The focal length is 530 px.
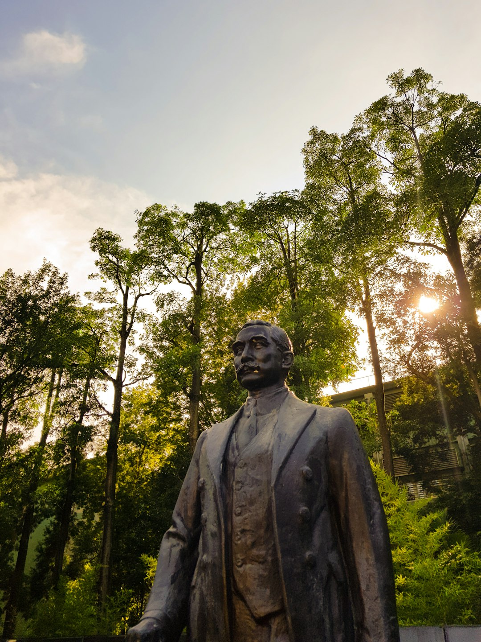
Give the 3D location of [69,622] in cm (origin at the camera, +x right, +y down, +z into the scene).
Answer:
(-366, 645, 1135)

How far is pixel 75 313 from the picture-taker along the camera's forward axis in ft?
63.2

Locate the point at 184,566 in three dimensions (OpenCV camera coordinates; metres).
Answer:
(-0.23, 1.01, 2.17)

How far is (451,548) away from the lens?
955 centimetres

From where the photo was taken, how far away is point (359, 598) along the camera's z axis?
190 cm

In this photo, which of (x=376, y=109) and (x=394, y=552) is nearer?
(x=394, y=552)

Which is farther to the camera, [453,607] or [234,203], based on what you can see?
[234,203]

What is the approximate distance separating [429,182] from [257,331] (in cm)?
1366

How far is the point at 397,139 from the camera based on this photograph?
18.9m

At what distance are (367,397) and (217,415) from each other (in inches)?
415

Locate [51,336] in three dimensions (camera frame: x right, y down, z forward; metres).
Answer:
(-6.24, 0.52, 17.50)

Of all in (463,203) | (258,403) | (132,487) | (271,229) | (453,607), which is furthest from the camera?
(132,487)

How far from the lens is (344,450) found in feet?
7.00

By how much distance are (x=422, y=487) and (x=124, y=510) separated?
11786mm

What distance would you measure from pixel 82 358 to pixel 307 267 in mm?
8654

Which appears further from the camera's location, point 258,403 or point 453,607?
point 453,607

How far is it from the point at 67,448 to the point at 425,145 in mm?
16332

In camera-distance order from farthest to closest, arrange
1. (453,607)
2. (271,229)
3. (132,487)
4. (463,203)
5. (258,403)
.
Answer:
1. (132,487)
2. (271,229)
3. (463,203)
4. (453,607)
5. (258,403)

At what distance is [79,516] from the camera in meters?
32.3

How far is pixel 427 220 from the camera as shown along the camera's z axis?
51.4 ft

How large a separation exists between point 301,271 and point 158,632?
1599 centimetres

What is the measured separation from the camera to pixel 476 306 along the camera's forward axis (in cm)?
1627

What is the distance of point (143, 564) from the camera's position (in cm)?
1898
